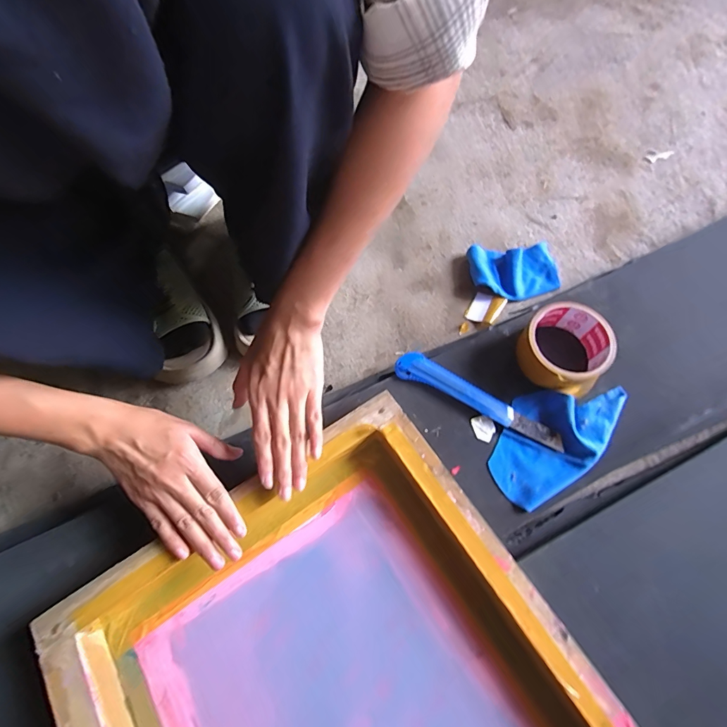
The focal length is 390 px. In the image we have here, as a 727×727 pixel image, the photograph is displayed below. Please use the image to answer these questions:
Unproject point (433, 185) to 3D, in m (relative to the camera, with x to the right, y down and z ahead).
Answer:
(0.104, -0.263, 0.581)

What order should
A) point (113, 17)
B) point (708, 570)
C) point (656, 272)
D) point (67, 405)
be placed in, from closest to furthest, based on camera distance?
point (113, 17) < point (67, 405) < point (708, 570) < point (656, 272)

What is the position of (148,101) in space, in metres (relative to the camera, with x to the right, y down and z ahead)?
(-0.087, -0.106, 0.159)

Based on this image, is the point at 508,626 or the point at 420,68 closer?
the point at 420,68

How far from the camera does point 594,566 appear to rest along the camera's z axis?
36.7cm

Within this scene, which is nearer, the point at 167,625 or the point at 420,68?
the point at 420,68

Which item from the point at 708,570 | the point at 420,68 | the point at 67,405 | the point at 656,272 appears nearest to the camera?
the point at 420,68

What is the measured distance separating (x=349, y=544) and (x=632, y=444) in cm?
32.5

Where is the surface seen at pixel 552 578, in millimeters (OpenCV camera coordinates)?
(175, 198, 362)

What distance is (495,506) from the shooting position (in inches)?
15.42

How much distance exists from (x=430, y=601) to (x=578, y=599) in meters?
0.13

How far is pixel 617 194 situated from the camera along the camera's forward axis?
22.93 inches

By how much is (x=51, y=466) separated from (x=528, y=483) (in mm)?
514

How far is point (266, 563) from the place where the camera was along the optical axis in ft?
1.21

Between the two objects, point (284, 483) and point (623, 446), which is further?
point (623, 446)

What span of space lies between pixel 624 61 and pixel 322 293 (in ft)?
2.42

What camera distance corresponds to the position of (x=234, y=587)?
360mm

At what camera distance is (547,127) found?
62.1 cm

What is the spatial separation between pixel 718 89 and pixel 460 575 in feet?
2.86

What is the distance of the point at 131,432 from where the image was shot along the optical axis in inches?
13.30

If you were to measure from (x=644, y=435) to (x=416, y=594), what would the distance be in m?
0.30

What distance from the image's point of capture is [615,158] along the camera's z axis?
60.6cm

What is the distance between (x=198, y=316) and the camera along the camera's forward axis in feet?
1.50
